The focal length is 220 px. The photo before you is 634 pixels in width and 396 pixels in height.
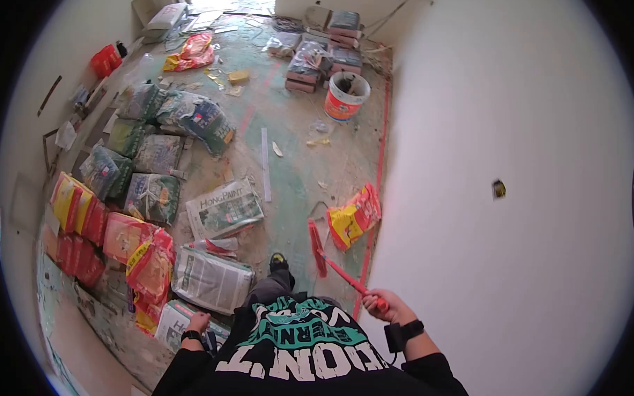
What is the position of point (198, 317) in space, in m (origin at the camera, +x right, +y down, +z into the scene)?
(-0.381, 0.379, 0.529)

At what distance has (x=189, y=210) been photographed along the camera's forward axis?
1.26m

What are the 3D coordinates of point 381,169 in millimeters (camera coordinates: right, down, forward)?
(548, -246, 1747)

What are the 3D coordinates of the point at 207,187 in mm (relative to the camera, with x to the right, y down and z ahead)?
(-799, -77, 1421)

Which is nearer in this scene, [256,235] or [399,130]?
[256,235]

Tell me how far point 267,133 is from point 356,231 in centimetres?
103.4

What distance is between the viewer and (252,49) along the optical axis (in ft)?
6.59

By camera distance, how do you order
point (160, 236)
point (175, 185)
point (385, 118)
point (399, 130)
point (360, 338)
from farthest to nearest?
point (385, 118)
point (399, 130)
point (175, 185)
point (160, 236)
point (360, 338)

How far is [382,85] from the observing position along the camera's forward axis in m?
2.11

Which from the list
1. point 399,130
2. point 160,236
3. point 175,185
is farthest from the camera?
point 399,130

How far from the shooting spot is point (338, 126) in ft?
5.82

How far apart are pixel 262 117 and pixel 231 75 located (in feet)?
2.40

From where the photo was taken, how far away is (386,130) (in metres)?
1.93

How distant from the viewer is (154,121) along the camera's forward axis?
1.34 meters

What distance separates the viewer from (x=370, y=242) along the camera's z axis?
60.09 inches

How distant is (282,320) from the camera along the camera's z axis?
35.9 centimetres

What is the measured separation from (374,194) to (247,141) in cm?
107.0

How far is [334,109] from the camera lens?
1641 millimetres

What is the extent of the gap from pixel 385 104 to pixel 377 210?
46.94 inches

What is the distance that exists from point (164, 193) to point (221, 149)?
0.55 meters

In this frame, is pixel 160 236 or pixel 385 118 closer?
pixel 160 236

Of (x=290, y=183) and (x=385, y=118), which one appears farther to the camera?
(x=385, y=118)

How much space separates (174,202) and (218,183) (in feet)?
1.20
